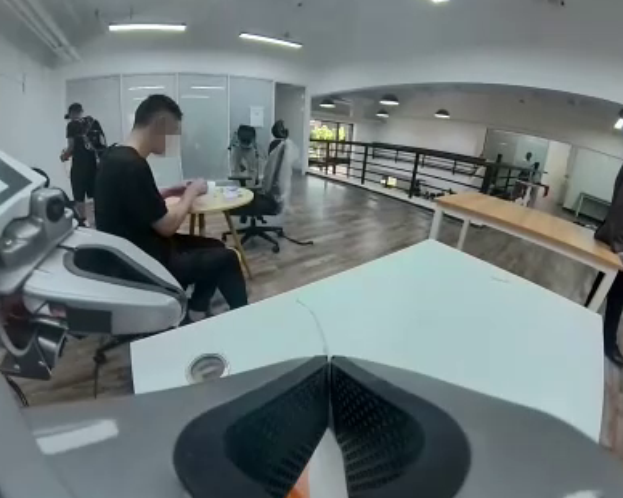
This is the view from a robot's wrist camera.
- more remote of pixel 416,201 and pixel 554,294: pixel 416,201
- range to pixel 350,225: 2.9 m
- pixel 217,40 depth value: 3.5 m
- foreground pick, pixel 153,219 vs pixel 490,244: pixel 153,219
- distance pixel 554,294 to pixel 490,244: 2.4 m
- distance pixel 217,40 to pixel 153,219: 4.7 m
